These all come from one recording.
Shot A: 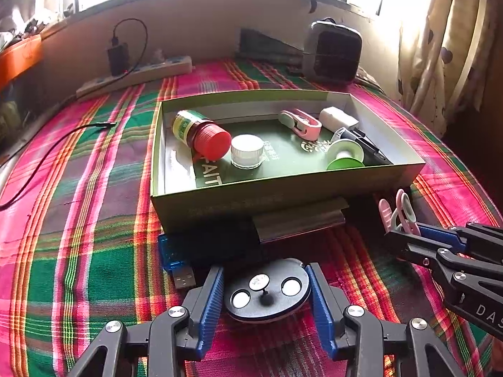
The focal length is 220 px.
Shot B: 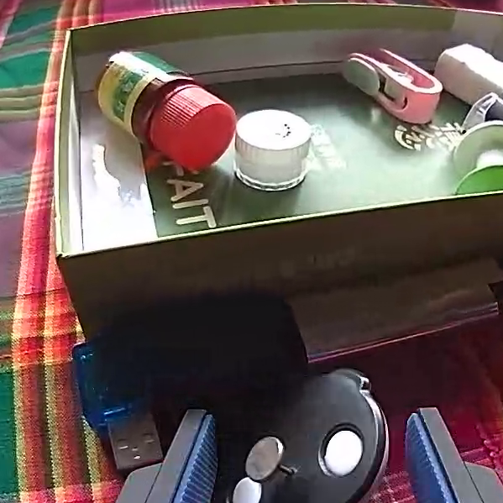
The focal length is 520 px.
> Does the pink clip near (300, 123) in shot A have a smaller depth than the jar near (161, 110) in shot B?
No
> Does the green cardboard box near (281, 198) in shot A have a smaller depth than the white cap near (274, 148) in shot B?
Yes
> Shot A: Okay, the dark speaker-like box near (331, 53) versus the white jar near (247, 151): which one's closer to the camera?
The white jar
